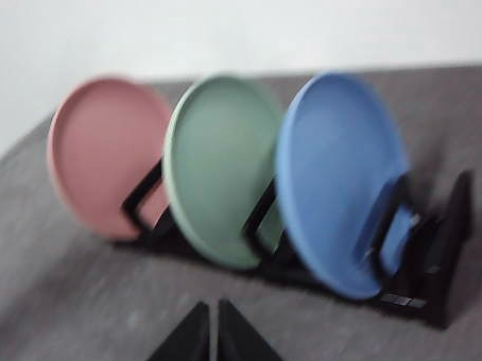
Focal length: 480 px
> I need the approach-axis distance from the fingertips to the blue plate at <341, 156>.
Approx. 0.322 m.
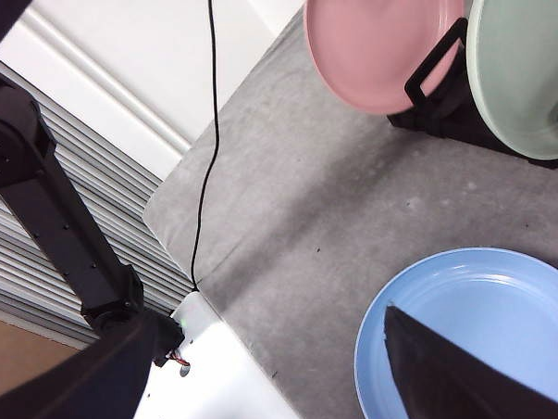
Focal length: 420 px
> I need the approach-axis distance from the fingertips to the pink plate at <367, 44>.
Approx. 0.418 m.
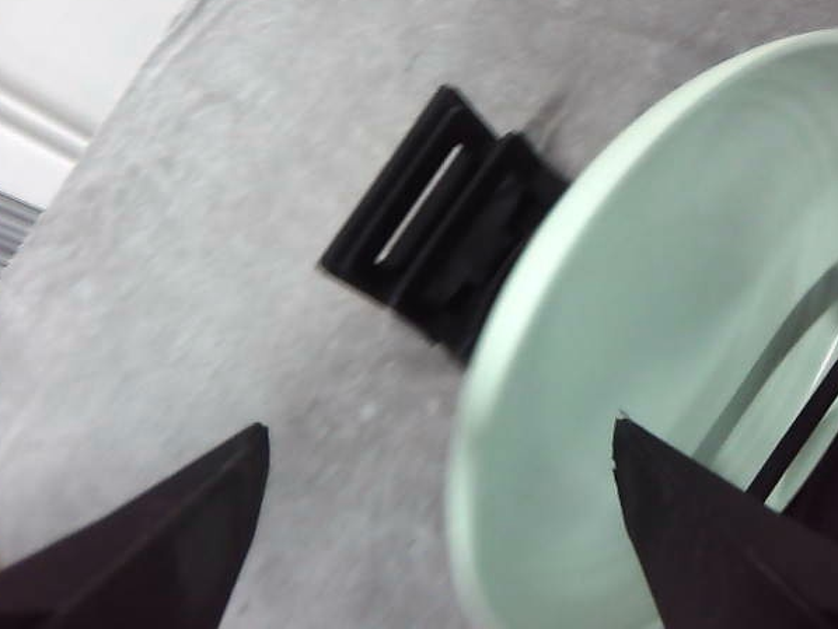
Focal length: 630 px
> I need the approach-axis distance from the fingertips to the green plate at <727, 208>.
Approx. 0.078 m.
